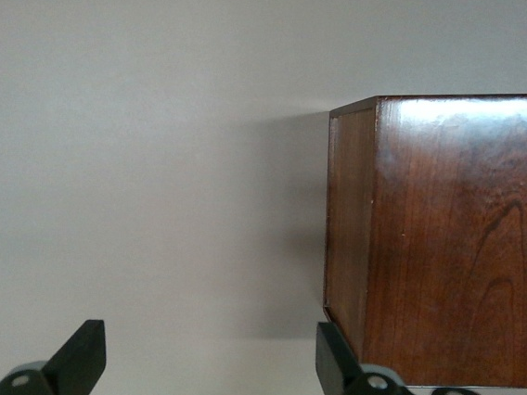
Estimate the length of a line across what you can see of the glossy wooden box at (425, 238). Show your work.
True span ≈ 33.7 cm
Endpoints: (425, 96), (425, 384)
Span in pixels = 384 − 96 = 288 px
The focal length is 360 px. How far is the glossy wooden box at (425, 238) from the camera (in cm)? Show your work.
Depth = focal length × true span / span in pixels = 360 × 33.7 / 288 = 42.1 cm
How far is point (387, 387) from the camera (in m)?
0.101
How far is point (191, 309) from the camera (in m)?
0.652
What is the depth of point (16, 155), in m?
0.615
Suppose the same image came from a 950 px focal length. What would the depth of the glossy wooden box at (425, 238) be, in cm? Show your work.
Depth = focal length × true span / span in pixels = 950 × 33.7 / 288 = 111.2 cm
